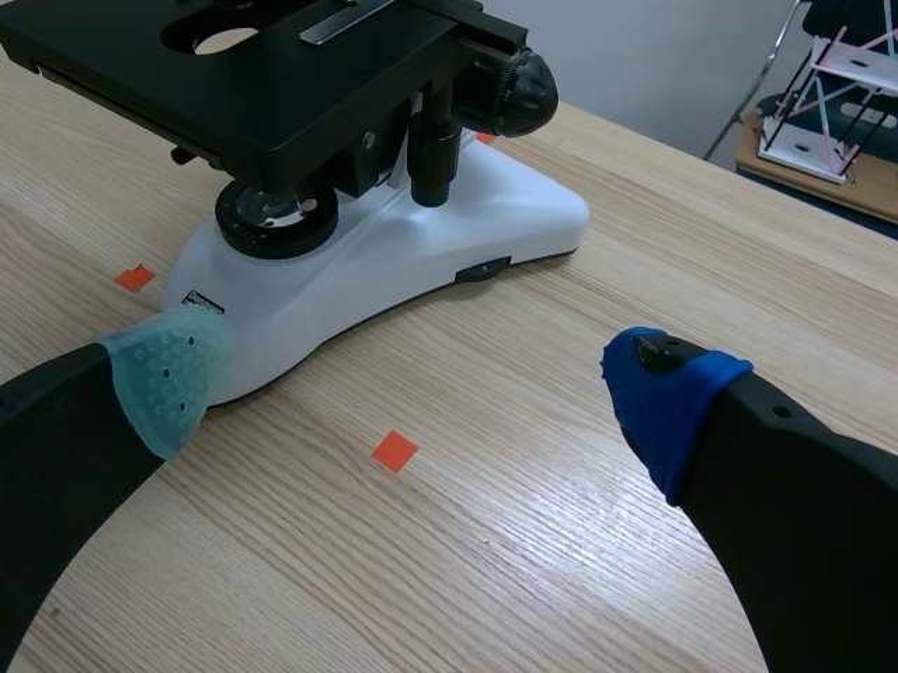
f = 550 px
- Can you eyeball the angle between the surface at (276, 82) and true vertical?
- 90 deg
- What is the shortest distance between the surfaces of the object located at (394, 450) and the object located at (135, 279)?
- 0.195 m
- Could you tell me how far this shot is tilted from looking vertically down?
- 35 deg
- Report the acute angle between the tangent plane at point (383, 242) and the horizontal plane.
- 34 deg
